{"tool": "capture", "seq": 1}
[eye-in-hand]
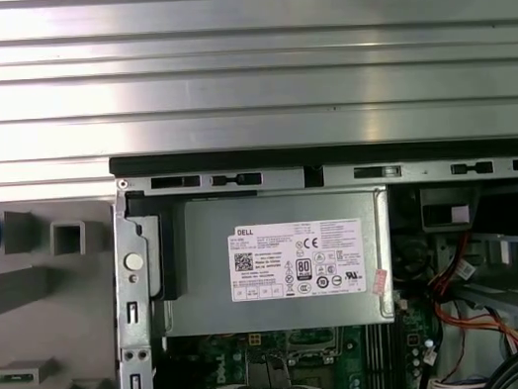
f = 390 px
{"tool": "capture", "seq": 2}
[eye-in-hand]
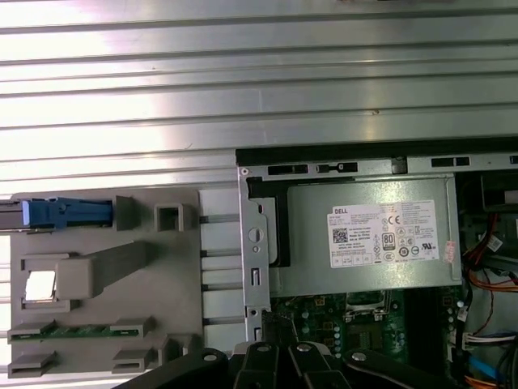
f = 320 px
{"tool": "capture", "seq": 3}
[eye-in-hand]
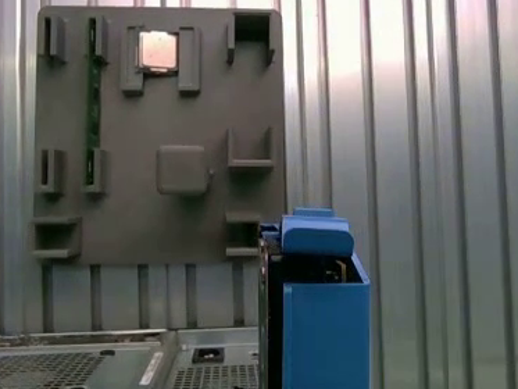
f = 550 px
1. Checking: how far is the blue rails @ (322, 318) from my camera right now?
0.125 m
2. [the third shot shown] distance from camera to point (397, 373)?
0.476 m
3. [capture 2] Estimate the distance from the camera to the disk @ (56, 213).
0.239 m
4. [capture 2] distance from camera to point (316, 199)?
0.221 m
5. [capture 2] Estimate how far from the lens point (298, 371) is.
0.098 m
